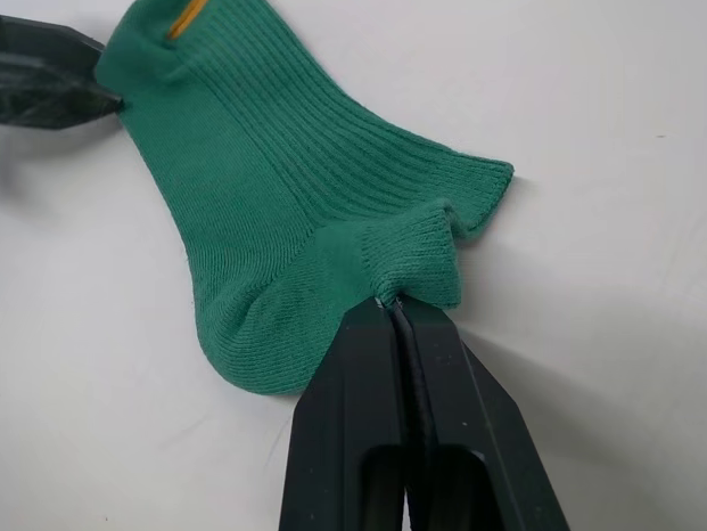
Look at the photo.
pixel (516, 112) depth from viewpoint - 0.12 m
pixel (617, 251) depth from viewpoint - 0.10 m
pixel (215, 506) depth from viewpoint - 0.12 m
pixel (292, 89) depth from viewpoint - 0.15 m
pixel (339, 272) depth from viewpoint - 0.11 m
